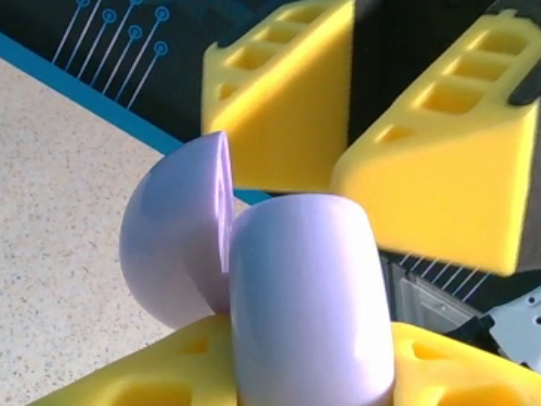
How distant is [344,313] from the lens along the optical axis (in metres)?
0.067

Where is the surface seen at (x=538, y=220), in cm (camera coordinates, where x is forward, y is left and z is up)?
(11.7, -5.5, -0.4)

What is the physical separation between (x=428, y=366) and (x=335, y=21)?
0.098 m

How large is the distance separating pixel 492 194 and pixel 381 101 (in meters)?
0.077

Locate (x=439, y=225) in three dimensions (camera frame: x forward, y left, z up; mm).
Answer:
(105, -31, -4)

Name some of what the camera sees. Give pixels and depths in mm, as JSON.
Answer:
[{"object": "open lilac charging case", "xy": [308, 359], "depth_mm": 65}]

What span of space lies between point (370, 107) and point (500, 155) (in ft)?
0.243

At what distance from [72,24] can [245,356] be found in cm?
73.4

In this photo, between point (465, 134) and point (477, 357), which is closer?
point (477, 357)

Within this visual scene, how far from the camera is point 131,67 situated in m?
0.733

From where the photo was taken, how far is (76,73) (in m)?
0.748

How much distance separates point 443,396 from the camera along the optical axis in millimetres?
69

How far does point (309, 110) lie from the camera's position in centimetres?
14.6

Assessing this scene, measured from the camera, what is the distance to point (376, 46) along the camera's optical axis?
165 mm

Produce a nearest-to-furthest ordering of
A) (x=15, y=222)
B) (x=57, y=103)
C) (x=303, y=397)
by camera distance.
1. (x=303, y=397)
2. (x=15, y=222)
3. (x=57, y=103)

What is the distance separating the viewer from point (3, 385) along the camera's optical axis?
1.306 ft

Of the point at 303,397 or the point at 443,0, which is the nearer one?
the point at 303,397

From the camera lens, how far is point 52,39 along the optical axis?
0.731m
